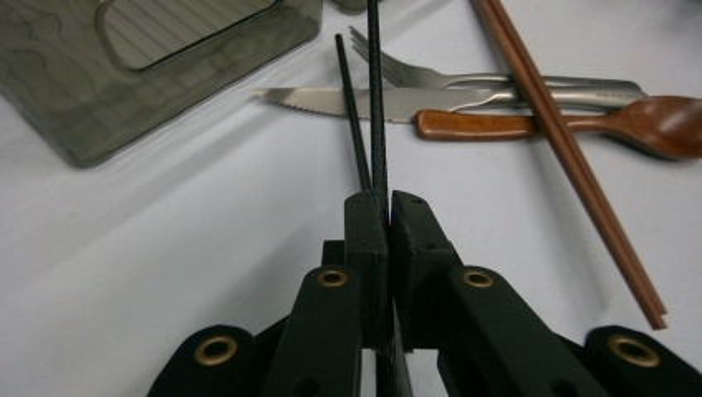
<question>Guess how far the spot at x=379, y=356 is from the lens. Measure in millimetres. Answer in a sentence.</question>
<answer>The estimated depth of the spot at x=379, y=356 from the camera is 84 mm.</answer>
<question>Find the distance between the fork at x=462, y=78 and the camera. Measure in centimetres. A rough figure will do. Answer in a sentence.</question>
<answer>The depth of the fork at x=462, y=78 is 21 cm.</answer>
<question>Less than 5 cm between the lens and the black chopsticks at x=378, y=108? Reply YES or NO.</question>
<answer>NO</answer>
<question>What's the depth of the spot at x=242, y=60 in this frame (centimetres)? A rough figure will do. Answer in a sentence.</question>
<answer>The camera is separated from the spot at x=242, y=60 by 18 cm.</answer>
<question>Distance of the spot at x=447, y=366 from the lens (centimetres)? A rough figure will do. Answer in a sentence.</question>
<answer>The spot at x=447, y=366 appears at a camera distance of 7 cm.</answer>
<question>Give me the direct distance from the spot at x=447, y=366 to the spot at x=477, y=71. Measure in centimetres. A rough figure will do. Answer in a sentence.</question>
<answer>The actual distance between the spot at x=447, y=366 and the spot at x=477, y=71 is close to 19 cm.</answer>
